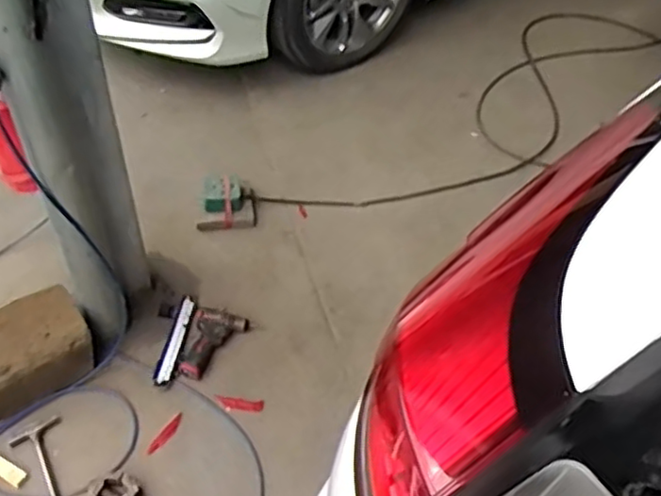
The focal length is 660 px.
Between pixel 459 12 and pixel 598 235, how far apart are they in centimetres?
248.4

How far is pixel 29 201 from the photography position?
6.757 feet

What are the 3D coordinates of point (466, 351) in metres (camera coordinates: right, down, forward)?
(0.079, 0.060, 0.392)

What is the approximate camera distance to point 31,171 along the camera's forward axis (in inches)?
54.14

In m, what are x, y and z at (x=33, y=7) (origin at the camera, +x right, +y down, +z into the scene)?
(-0.489, -0.397, 1.068)

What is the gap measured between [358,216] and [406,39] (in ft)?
3.153

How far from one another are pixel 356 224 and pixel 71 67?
0.959 m

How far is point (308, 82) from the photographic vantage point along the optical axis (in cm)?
243.3

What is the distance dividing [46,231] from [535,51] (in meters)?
1.947

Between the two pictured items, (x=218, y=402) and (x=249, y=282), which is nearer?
(x=218, y=402)

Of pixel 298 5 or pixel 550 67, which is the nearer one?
pixel 298 5

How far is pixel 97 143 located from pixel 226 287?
606mm

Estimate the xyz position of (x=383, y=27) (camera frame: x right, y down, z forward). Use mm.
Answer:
(198, -838, 2565)

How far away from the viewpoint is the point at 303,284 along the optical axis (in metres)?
1.882

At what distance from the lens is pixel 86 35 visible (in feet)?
3.924

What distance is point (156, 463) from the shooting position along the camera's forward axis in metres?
1.505

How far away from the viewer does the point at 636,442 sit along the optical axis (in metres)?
0.389

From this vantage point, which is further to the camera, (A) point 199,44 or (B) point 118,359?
(A) point 199,44

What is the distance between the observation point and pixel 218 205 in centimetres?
197.9

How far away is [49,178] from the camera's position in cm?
141.8

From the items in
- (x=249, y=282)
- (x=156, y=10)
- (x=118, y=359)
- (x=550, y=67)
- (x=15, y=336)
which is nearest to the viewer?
(x=15, y=336)

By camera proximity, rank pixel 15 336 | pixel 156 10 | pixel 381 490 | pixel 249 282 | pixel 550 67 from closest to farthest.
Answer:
pixel 381 490
pixel 15 336
pixel 249 282
pixel 156 10
pixel 550 67

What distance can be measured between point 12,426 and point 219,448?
494 millimetres
